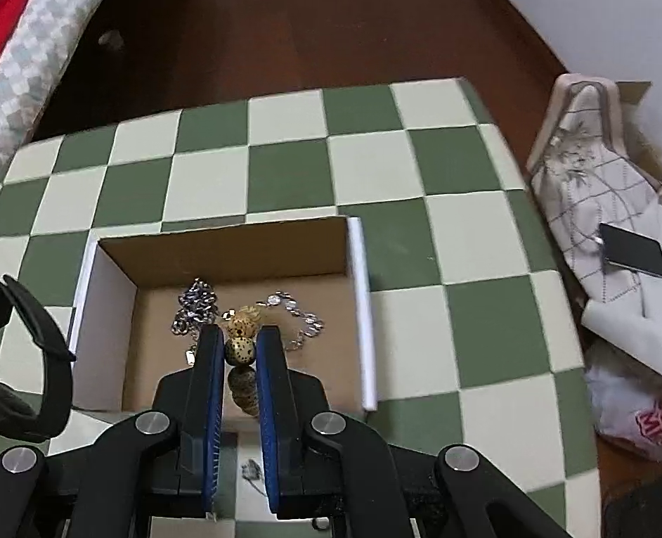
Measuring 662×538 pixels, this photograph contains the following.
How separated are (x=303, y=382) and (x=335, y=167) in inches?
11.66

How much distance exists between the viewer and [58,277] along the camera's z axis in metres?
0.327

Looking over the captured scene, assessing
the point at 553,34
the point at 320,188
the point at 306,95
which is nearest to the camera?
the point at 320,188

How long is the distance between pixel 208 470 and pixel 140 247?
23.4cm

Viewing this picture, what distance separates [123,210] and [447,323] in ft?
0.952

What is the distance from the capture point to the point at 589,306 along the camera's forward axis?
0.553m

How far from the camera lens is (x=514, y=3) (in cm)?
111.7

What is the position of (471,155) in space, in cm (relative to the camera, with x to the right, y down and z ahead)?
(13.1, -9.8, 37.1)

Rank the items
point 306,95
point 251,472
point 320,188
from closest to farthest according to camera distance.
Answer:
point 251,472 < point 320,188 < point 306,95

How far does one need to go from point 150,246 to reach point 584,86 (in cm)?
69.2

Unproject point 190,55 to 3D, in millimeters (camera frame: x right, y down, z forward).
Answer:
(-410, -656, 1166)

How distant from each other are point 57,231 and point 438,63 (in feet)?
3.537

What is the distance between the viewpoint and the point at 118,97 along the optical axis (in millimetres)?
1093

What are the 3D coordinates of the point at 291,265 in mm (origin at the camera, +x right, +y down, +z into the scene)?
(-27, -2, 306)

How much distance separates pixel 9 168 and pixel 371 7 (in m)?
1.242

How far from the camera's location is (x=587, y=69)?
86.5cm

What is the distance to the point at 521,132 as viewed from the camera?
969 mm

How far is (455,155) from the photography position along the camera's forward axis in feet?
1.219

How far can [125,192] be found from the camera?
1.205ft

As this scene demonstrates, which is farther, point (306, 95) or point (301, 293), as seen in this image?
point (306, 95)

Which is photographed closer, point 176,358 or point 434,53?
point 176,358

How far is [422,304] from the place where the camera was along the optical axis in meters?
0.309

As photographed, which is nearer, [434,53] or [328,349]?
[328,349]
